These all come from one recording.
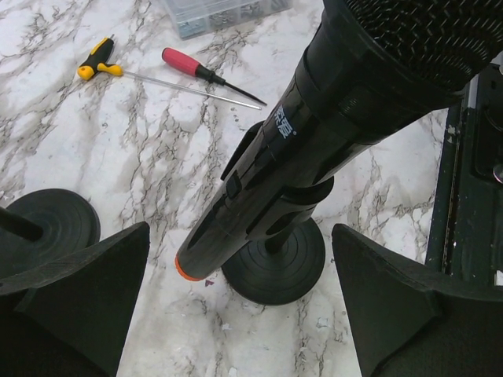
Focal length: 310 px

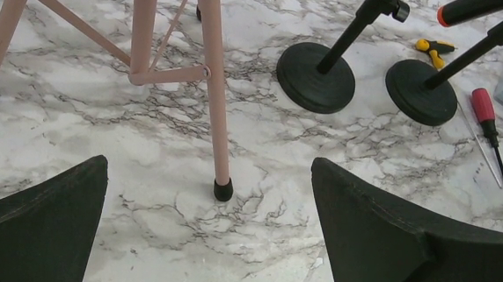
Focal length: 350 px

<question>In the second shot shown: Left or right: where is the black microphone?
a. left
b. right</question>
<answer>b</answer>
